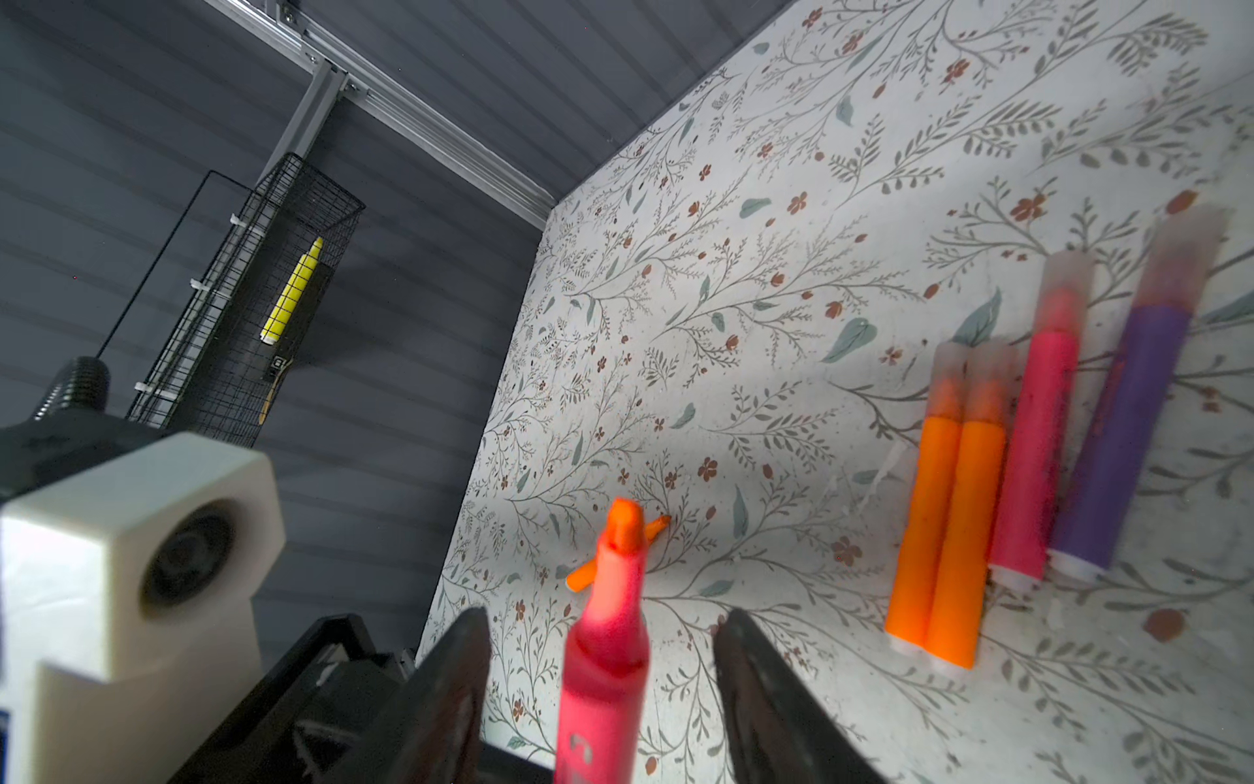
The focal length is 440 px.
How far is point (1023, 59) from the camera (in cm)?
23.9
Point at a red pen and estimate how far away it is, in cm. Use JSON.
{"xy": [600, 700], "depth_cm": 9.5}
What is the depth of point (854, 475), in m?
0.235
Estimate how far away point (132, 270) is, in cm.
51.0
